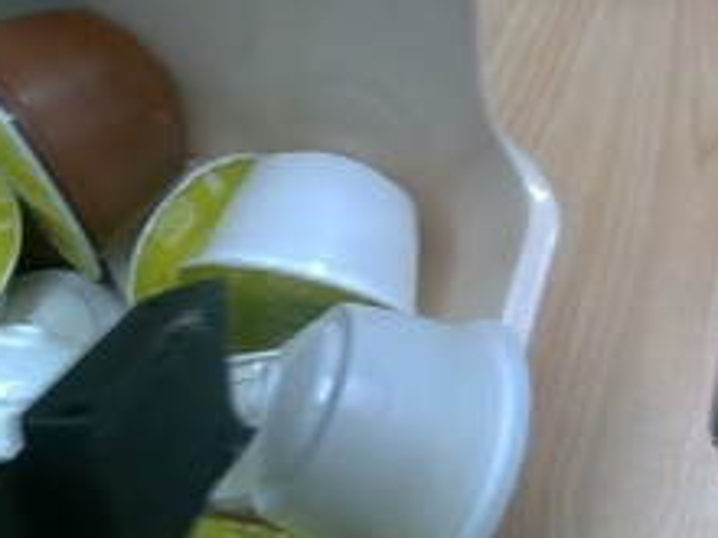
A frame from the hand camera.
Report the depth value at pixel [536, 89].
Close to 8.6 in.
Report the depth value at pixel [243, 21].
Close to 5.2 in.
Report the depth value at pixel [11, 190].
Close to 5.8 in.
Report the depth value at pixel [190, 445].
Close to 3.2 in.
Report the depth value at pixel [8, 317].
Close to 6.0 in.
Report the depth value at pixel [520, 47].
Close to 8.9 in.
